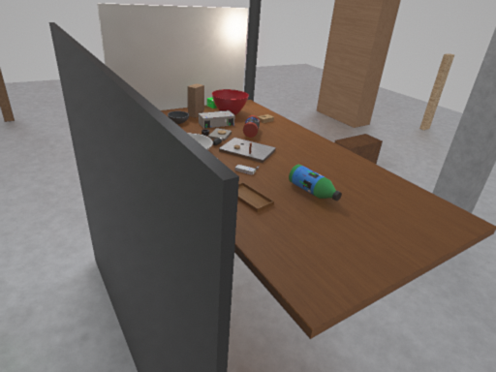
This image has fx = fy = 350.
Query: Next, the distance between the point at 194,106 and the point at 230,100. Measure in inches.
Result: 7
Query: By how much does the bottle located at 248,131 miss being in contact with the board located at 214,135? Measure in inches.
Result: 2
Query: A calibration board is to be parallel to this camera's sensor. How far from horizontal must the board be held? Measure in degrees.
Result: 60
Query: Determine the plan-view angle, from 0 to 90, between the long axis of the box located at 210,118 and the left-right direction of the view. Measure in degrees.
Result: 25
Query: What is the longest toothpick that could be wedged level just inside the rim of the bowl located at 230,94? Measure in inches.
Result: 7
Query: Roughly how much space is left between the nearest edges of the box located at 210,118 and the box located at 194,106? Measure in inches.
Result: 3
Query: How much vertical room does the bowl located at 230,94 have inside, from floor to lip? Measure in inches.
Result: 4
